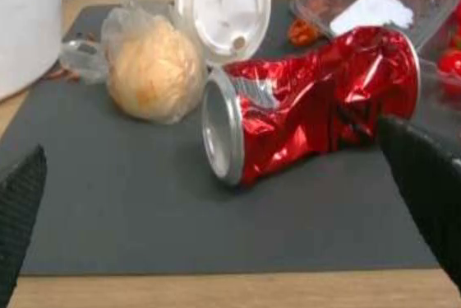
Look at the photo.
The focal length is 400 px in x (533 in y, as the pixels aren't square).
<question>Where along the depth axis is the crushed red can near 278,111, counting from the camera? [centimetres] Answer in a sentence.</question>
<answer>In this image, the depth of the crushed red can near 278,111 is roughly 24 cm.</answer>
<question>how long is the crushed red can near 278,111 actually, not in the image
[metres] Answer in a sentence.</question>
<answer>The length of the crushed red can near 278,111 is about 0.14 m.</answer>
